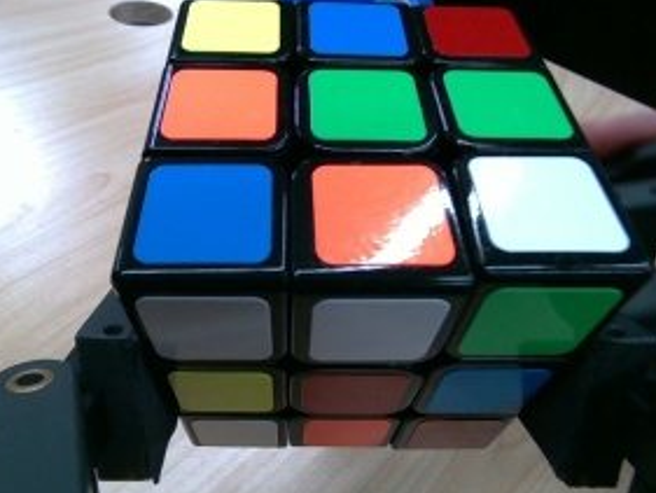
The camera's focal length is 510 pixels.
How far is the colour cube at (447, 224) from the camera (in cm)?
6.4
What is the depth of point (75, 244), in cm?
23.2
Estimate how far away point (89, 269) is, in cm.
22.3
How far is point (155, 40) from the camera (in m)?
0.374
